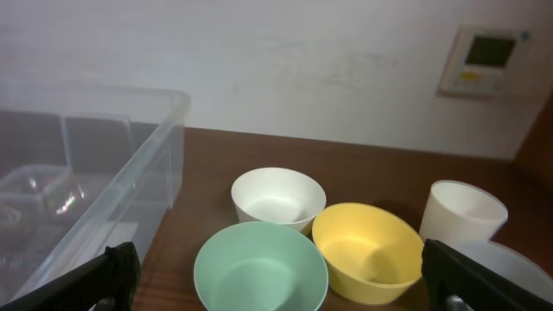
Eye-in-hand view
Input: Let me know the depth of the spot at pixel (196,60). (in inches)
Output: About 22.2 in.
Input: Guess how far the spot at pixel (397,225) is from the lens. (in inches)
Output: About 12.8 in.
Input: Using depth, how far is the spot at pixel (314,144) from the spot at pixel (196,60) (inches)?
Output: About 11.8 in.
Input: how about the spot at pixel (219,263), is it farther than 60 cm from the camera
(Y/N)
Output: N.
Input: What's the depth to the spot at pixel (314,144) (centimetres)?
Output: About 60.6 cm.
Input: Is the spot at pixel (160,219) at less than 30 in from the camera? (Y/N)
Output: Y.
